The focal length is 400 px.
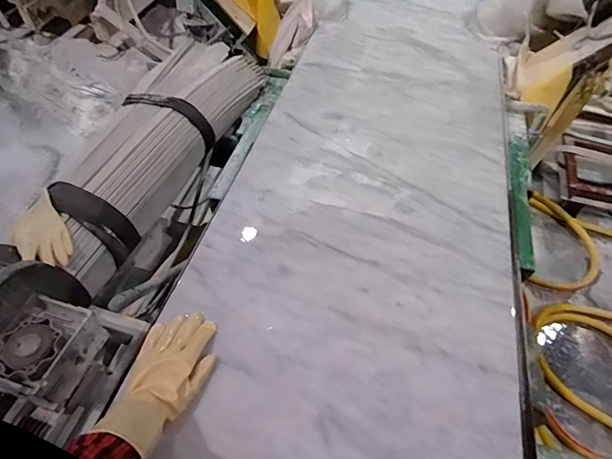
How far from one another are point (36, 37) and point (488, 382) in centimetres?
251.3

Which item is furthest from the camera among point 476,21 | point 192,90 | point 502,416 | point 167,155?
point 476,21

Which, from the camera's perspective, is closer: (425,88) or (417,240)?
(417,240)

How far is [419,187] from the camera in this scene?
91.4 centimetres

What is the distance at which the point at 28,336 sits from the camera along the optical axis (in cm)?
57.5

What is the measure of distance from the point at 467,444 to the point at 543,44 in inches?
50.04

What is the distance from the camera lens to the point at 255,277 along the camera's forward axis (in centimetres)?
74.4

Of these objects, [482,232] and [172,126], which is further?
[172,126]

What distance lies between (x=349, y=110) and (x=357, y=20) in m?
0.507

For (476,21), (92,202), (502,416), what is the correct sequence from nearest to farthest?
(502,416) → (92,202) → (476,21)

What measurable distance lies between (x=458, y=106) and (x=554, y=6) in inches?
16.73

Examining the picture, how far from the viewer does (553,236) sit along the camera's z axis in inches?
70.44

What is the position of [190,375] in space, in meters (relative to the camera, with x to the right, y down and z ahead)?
(-0.177, 0.221, 0.598)

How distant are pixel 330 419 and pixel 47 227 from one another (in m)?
0.683

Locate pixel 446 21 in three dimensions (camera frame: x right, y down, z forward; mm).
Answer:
(478, -711, 1408)

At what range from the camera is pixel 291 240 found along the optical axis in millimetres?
808

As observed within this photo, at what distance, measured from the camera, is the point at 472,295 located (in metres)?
0.740

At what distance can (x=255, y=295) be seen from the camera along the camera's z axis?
0.723m

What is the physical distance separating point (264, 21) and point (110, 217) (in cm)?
85.3

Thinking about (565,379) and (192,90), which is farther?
(565,379)

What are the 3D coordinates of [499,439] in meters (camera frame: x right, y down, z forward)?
(0.279, 0.303, 0.594)

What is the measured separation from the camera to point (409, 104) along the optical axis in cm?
111.3

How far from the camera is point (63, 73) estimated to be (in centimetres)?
199.9
